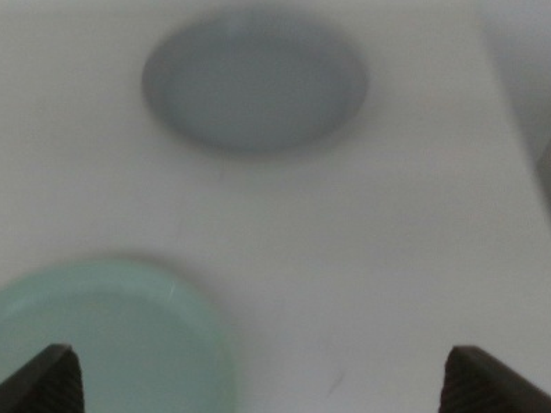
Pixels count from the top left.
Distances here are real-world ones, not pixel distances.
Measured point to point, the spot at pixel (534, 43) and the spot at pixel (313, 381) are 0.482 metres apart.
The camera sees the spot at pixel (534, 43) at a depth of 0.689 metres.
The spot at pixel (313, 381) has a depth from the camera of 0.382 metres.
